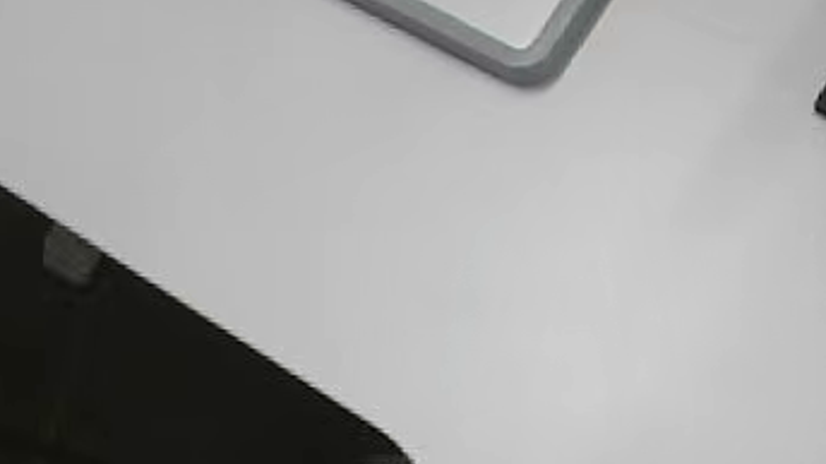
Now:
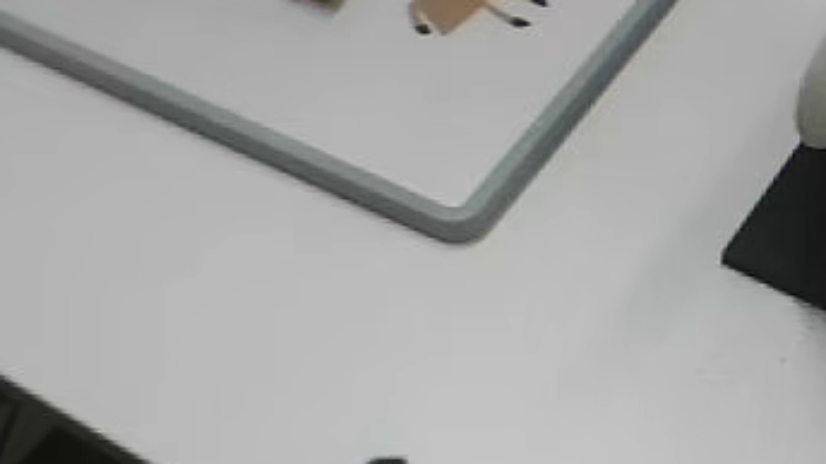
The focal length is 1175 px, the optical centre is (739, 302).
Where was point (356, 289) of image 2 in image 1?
[423, 146]
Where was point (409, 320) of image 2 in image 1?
[479, 183]
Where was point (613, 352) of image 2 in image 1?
[695, 219]
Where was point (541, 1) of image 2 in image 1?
out of view
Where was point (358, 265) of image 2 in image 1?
[424, 117]
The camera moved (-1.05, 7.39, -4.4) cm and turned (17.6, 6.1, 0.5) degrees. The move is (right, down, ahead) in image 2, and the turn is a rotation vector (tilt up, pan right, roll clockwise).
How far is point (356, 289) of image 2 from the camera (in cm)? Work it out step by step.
In image 1: (423, 146)
Lens distortion: small
With the camera's turn undone = (423, 146) rotated by (-17.6, -6.1, -0.5) degrees = (281, 515)
Disparity in y = 515 - 289 = 226 px
Pixels from centre = 515 - 302 = 213 px
Depth = (focal length × move down - pixels from centre × move ahead) / disparity = (1175 × 7.39 - 213 × (-4.4)) / 226 = (8683.25 - (-937.2)) / 226 = 9620.45 / 226 = 42.6 cm
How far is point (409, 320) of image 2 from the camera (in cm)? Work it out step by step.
In image 1: (479, 183)
Lens distortion: small
With the camera's turn undone = (479, 183) rotated by (-17.6, -6.1, -0.5) degrees = (338, 553)
Disparity in y = 553 - 320 = 233 px
Pixels from centre = 553 - 302 = 251 px
Depth = (focal length × move down - pixels from centre × move ahead) / disparity = (1175 × 7.39 - 251 × (-4.4)) / 233 = (8683.25 - (-1104.4)) / 233 = 9787.65 / 233 = 42.0 cm
